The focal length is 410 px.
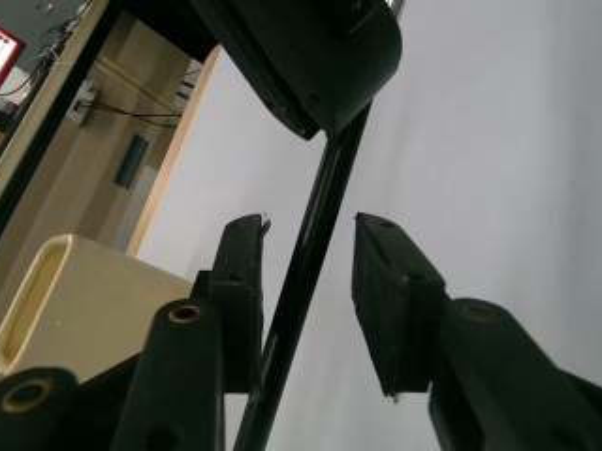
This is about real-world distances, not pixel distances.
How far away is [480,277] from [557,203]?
0.132 ft

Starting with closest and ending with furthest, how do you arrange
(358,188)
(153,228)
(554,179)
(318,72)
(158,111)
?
(318,72) → (554,179) → (358,188) → (153,228) → (158,111)

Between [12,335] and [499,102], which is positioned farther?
[12,335]

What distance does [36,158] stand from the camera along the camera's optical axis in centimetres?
97.6

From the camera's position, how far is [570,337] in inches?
5.67

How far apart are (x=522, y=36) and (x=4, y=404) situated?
0.25m

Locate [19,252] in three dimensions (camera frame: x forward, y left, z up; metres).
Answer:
(1.215, 0.890, -0.086)

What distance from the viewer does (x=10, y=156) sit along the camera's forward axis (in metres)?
1.21

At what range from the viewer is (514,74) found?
8.12 inches

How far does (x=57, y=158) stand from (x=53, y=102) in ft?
1.18

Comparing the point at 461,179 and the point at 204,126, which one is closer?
the point at 461,179

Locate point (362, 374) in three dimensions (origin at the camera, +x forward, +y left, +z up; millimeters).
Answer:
(190, -28, -69)

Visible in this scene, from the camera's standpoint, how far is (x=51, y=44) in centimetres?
149.2

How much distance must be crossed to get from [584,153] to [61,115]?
1.15m

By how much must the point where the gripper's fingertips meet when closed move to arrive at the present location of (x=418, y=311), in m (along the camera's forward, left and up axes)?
(-0.046, -0.019, -0.007)

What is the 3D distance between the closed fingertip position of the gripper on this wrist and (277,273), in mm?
150

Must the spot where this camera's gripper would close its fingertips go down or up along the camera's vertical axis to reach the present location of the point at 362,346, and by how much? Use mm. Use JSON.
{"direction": "down", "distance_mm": 50}

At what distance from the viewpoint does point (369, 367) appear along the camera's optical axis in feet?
0.62

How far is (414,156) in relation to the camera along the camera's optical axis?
227 mm

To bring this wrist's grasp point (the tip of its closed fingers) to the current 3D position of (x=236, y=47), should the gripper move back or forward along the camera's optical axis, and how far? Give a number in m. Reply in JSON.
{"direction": "back", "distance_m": 0.027}

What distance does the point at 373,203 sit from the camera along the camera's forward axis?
0.23m

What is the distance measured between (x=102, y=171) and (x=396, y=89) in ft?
4.61

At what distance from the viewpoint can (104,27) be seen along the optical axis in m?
1.13

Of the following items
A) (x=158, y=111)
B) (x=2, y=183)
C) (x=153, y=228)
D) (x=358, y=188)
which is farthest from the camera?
(x=158, y=111)

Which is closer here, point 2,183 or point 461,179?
point 461,179

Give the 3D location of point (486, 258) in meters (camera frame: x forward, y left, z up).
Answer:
(0.175, -0.076, -0.014)

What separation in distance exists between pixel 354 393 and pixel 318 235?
5.06 inches
